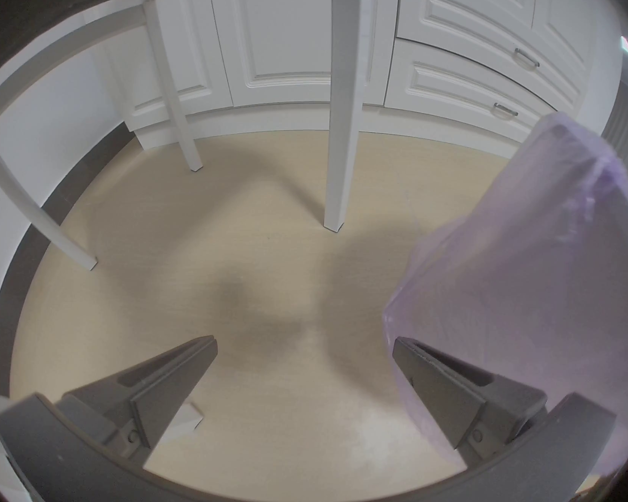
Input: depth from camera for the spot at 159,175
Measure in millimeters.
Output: 407 mm.
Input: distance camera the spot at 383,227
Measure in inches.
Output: 12.4 in.
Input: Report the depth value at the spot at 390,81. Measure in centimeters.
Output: 37.0 cm.
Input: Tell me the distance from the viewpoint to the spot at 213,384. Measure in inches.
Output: 7.3 in.
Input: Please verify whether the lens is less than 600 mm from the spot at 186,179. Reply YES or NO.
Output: YES.
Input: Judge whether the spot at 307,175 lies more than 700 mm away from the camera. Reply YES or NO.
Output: NO.
